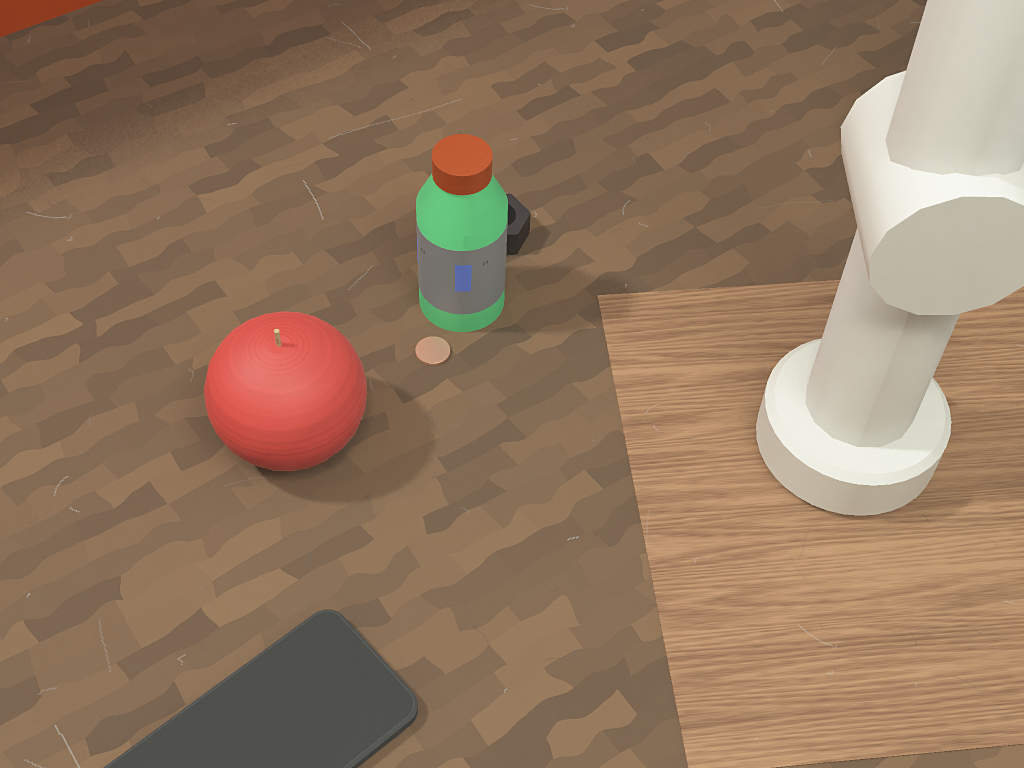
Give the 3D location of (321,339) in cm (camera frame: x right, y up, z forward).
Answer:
(-9.1, 2.1, 67.0)

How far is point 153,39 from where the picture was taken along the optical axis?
35.63 inches

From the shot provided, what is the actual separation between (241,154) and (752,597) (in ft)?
1.328

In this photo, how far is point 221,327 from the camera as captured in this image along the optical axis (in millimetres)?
761

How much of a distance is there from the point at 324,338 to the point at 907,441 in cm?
28.6

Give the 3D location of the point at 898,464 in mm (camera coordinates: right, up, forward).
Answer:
(186, -39, 675)

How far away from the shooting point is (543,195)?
0.829 m

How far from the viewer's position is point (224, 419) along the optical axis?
663 millimetres

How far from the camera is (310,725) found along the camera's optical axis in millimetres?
615

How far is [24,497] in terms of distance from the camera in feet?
2.270

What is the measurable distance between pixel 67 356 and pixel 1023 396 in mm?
508

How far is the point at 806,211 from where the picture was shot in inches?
32.59

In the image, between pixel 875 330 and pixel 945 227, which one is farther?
pixel 875 330

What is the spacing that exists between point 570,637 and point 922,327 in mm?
212

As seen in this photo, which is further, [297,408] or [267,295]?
[267,295]

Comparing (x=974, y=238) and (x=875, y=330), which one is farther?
(x=875, y=330)

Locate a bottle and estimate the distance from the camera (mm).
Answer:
(461, 236), 705 mm

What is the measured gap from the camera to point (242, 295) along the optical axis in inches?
30.53
